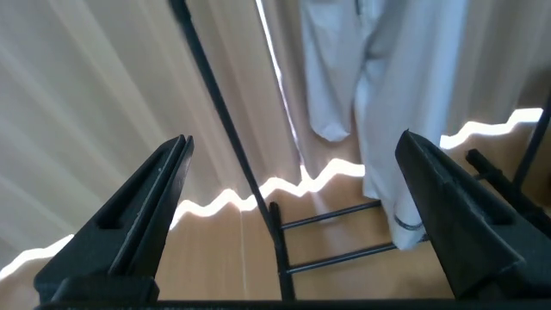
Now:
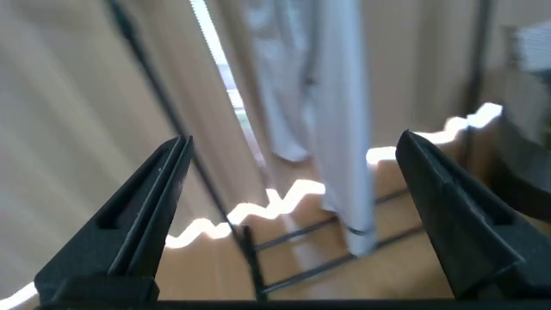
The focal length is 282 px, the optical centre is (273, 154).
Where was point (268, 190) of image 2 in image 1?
[301, 167]
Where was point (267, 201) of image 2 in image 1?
[299, 179]
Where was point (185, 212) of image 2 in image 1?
[214, 182]
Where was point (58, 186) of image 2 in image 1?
[94, 147]
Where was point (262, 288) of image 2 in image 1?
[286, 268]
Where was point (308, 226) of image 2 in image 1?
[342, 209]
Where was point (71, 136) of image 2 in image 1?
[106, 97]
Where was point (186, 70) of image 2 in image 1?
[226, 32]
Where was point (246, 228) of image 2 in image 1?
[272, 204]
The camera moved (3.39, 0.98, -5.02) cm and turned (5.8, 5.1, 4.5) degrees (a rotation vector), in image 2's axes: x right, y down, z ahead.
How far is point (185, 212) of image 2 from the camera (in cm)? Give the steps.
In image 1: (214, 182)
Lens distortion: small
Corrected for the turn = (214, 182) rotated by (-5.8, -5.1, -4.5) degrees = (190, 218)
Parallax in y = 218 − 212 = 6 px, too small to triangulate
Depth by eye ≈ 99.2 cm
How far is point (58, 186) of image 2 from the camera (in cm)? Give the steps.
In image 1: (94, 147)
Lens distortion: small
Corrected for the turn = (94, 147) rotated by (-5.8, -5.1, -4.5) degrees = (57, 192)
Parallax in y = 192 − 186 = 6 px, too small to triangulate
Depth by eye ≈ 82.4 cm
